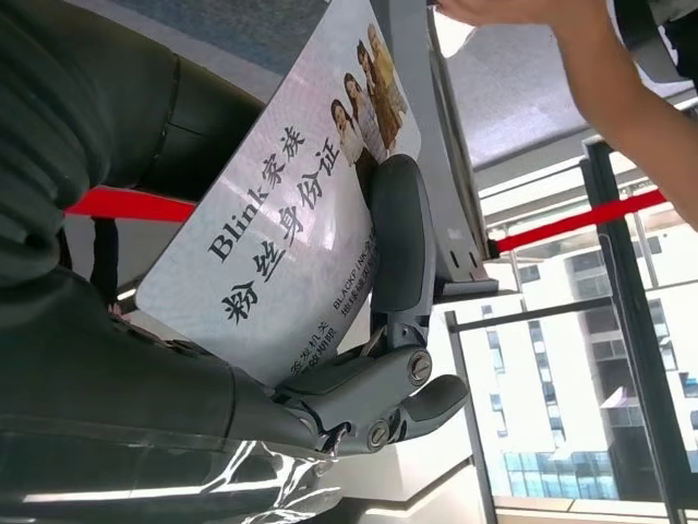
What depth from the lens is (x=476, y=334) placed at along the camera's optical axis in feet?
12.377

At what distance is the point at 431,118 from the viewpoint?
1412 millimetres

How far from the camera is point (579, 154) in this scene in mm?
3395

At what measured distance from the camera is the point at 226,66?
1825mm

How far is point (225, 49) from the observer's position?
1.727 metres

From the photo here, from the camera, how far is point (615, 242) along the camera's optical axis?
3.078 m

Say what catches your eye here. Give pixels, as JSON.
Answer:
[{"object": "ID card", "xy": [284, 218]}]

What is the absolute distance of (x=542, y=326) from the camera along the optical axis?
11.503ft

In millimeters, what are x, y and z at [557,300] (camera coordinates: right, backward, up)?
(1597, -3467, -295)

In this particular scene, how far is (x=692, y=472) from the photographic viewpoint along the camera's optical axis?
280.7cm
